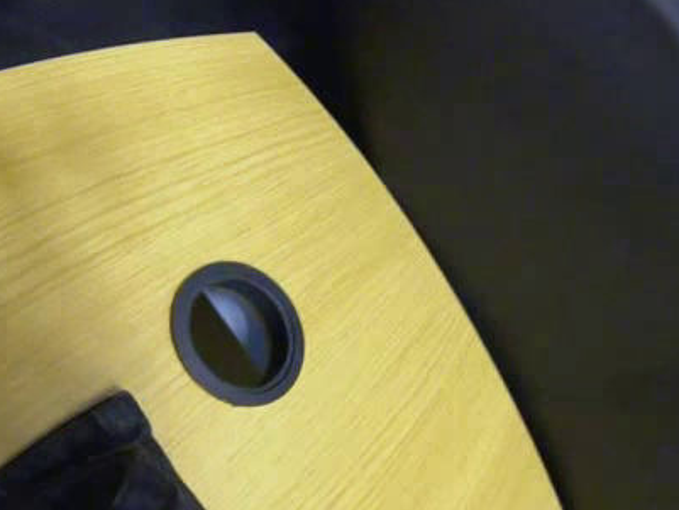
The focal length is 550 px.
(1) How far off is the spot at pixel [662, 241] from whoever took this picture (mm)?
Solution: approximately 244 millimetres
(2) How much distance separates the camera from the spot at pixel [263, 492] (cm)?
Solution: approximately 16.6 centimetres
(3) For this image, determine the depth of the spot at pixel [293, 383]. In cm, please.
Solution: approximately 19.5 centimetres
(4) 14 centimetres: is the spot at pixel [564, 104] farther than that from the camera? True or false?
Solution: true
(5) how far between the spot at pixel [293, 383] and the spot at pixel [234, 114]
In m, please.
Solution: approximately 0.145 metres
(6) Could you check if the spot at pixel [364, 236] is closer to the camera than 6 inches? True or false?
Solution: false
